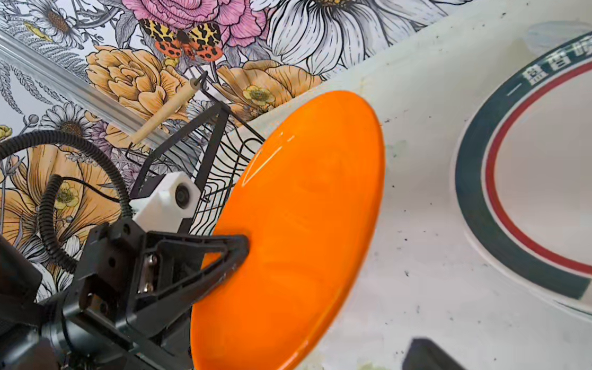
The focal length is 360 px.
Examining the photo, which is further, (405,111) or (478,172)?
(405,111)

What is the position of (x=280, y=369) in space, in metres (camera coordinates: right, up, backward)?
(-0.007, -0.059, -0.129)

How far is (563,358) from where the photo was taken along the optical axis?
25.7 centimetres

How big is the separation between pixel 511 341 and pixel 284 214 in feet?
0.623

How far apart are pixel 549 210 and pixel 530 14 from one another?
0.690ft

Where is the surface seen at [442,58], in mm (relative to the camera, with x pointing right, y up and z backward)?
(161, 136, -433)

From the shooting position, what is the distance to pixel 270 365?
0.443ft

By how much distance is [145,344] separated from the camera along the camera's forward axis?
211 millimetres

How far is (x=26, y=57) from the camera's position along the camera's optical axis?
0.695 m

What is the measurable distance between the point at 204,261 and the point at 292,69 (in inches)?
17.42

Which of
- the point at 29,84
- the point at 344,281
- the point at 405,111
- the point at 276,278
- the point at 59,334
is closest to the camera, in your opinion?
the point at 344,281

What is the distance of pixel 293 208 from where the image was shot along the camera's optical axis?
0.184 m

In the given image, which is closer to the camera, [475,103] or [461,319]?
[461,319]

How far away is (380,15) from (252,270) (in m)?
0.407

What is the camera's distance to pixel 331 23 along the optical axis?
51.0cm

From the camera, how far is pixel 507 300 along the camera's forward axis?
0.950 feet

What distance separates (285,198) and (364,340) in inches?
8.29

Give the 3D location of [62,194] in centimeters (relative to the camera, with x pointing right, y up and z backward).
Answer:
(-53.3, -2.2, -73.2)

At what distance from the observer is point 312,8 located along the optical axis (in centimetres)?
49.3

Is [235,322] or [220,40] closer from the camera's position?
[235,322]

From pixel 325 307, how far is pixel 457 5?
1.489ft

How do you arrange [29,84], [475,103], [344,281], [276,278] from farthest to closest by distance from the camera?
[29,84] > [475,103] > [276,278] > [344,281]

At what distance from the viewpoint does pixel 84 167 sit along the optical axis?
0.773 m
